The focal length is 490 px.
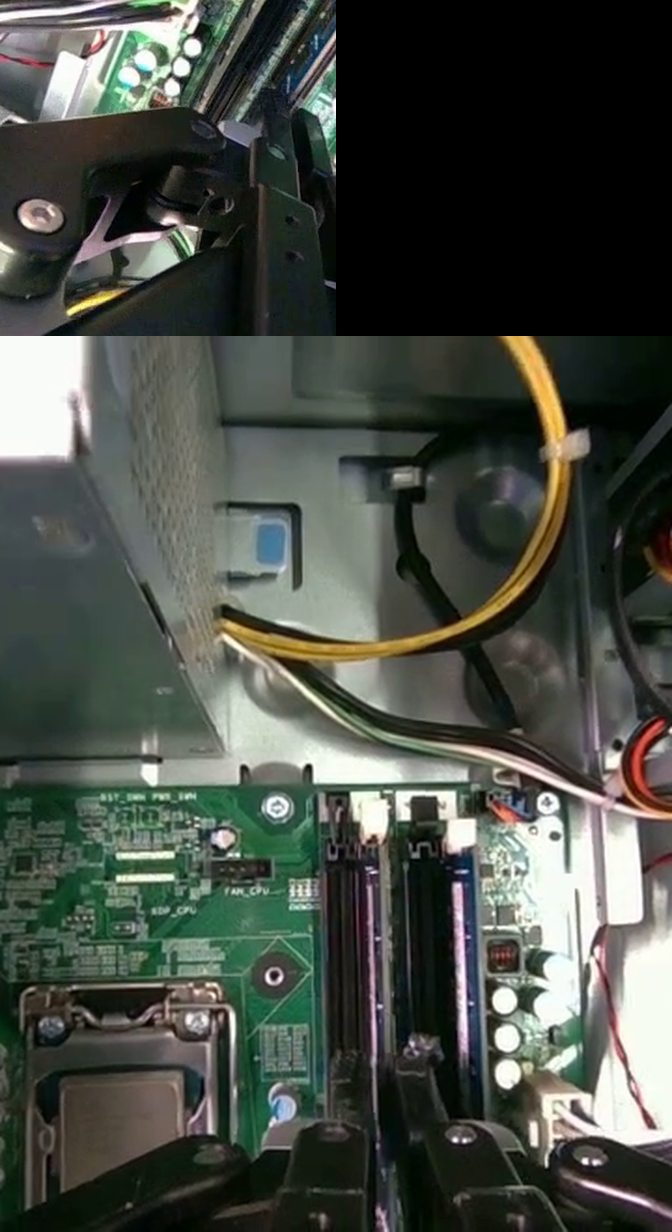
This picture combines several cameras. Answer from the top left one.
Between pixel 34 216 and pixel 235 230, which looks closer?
pixel 34 216

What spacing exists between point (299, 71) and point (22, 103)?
126mm

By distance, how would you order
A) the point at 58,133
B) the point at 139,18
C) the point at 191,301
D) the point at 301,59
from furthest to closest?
1. the point at 301,59
2. the point at 139,18
3. the point at 58,133
4. the point at 191,301

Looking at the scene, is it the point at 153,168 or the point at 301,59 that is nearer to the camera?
the point at 153,168

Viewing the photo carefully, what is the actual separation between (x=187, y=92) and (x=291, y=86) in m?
0.037

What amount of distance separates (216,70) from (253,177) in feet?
0.213

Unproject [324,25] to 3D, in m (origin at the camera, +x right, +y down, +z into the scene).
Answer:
(0.052, -0.048, 0.156)

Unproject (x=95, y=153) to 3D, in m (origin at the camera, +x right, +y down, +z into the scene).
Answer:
(-0.013, -0.003, 0.096)

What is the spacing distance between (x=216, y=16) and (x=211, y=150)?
7.0 centimetres

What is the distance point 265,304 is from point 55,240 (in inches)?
1.26

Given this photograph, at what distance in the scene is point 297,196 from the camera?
0.372ft

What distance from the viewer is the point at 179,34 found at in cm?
15.1

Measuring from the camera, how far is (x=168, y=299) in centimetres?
7.5

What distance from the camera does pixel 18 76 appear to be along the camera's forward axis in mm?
221

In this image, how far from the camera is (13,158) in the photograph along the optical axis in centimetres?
8.6

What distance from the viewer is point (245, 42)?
16.4 cm

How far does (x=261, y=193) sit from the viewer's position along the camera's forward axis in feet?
0.322

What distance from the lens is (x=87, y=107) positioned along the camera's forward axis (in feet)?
0.701

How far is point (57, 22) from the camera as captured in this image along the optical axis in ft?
0.427

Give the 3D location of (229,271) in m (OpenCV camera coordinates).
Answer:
(0.011, 0.018, 0.084)

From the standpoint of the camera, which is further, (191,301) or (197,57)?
(197,57)

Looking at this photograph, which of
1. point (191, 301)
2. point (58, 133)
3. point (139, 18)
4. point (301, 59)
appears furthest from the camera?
point (301, 59)
